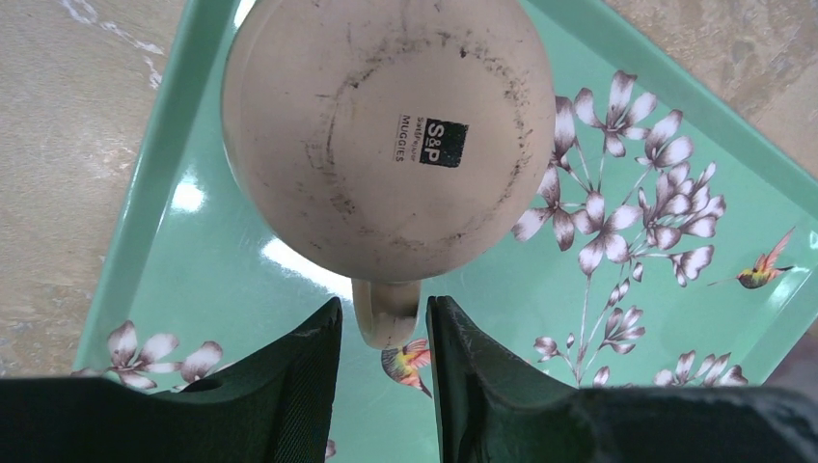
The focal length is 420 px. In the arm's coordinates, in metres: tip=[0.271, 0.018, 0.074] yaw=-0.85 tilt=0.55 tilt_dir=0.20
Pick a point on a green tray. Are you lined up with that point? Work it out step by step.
Green tray: pixel (221, 279)
Going straight down, the gripper lands at: (393, 305)
Error right in the image ≈ -0.065 m
Error up in the image ≈ -0.009 m (as if seen from straight overhead; perspective puts the point's pixel above the landing spot)
Image right, in the arm's axes = (cos(yaw), sin(yaw)) = (cos(-0.85), sin(-0.85)) = (0.660, -0.751)
Image up, in the arm's axes = (-sin(yaw), cos(yaw)) = (0.751, 0.660)
Move = error right · image right + error up · image up = -0.065 · (0.660, -0.751) + (-0.009) · (0.751, 0.660) = (-0.050, 0.043) m
Goal = tip + move = (0.271, 0.018) + (-0.050, 0.043) = (0.221, 0.061) m
Distance to move = √((-0.050)² + 0.043²) = 0.066 m
Lined up (within 0.02 m)? 0.066 ≥ 0.02, so no
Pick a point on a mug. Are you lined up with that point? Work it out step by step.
Mug: pixel (385, 135)
Going straight down, the gripper lands at: (393, 305)
Error right in the image ≈ -0.010 m
Error up in the image ≈ 0.065 m
Image right, in the arm's axes = (cos(yaw), sin(yaw)) = (cos(-0.85), sin(-0.85)) = (0.660, -0.751)
Image up, in the arm's axes = (-sin(yaw), cos(yaw)) = (0.751, 0.660)
Move = error right · image right + error up · image up = -0.010 · (0.660, -0.751) + 0.065 · (0.751, 0.660) = (0.042, 0.050) m
Goal = tip + move = (0.271, 0.018) + (0.042, 0.050) = (0.313, 0.068) m
Distance to move = √(0.042² + 0.050²) = 0.065 m
Lined up (within 0.02 m)? 0.065 ≥ 0.02, so no
